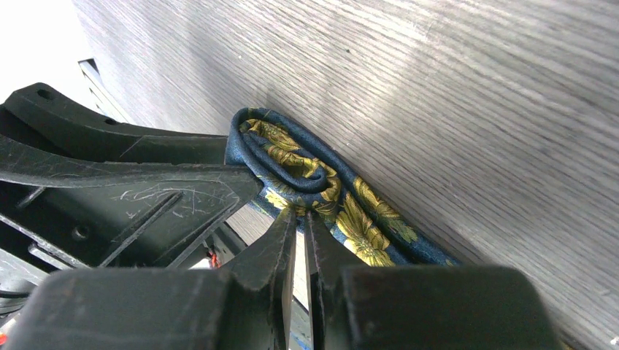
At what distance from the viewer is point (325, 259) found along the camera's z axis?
0.09m

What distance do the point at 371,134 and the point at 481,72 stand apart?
0.04 metres

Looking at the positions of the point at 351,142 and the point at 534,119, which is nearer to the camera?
the point at 534,119

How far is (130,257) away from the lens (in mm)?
151

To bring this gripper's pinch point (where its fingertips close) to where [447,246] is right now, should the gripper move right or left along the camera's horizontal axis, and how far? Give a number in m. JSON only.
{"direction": "right", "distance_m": 0.056}

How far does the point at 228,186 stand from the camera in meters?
0.14

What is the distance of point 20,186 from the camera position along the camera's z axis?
0.13 meters

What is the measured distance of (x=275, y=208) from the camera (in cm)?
14.5

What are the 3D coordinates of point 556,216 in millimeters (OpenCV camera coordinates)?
(68, 10, 84)

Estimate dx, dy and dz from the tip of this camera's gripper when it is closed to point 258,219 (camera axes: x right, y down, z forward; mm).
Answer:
(-32, 12, 89)

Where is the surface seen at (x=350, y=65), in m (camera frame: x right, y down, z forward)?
(0.015, -0.040, 0.110)

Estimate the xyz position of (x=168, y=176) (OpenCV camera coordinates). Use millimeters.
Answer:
(-59, -1, 136)

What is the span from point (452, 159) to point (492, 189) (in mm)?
14

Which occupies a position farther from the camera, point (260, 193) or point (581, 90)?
point (260, 193)

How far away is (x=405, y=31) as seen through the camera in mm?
90

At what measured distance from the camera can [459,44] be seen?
0.268 feet

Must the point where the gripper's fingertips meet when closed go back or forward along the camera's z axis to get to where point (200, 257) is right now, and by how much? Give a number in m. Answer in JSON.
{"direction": "forward", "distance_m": 0.178}

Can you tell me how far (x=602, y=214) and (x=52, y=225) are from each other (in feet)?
0.61

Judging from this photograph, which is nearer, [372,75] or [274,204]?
[372,75]

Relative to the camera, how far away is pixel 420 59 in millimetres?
91

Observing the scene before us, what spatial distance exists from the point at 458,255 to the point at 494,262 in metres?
0.01

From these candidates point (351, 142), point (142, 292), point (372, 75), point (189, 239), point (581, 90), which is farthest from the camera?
point (189, 239)

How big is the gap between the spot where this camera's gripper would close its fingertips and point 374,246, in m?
0.04

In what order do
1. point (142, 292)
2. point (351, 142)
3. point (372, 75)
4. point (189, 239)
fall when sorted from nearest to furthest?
point (142, 292) → point (372, 75) → point (351, 142) → point (189, 239)

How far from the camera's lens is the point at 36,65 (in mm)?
400

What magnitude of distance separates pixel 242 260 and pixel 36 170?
96mm

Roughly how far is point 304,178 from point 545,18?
9.1cm
